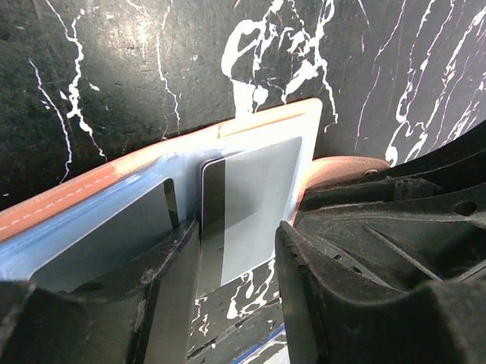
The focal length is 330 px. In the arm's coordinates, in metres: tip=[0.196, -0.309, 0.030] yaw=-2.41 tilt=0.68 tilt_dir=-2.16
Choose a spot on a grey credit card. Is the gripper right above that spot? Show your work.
Grey credit card: at (248, 178)
Going straight down, the gripper lands at: (229, 217)
Offset right in the picture ≈ 0.010 m
Offset up in the picture ≈ 0.018 m
Picture right, in the arm's axes = (cos(yaw), sin(yaw)) = (cos(-2.41), sin(-2.41)) = (-0.744, -0.668)
Picture up, in the arm's axes = (-sin(yaw), cos(yaw)) = (0.668, -0.744)
Move = offset right × picture right + offset up × picture up = 0.010 × (-0.744, -0.668) + 0.018 × (0.668, -0.744) = (0.005, -0.020) m
Goal = tip + move = (0.196, -0.309) + (0.005, -0.020) = (0.201, -0.329) m
Length of the move = √(0.005² + (-0.020)²) = 0.021 m
Lined up (within 0.02 m)? 0.021 ≥ 0.02, so no
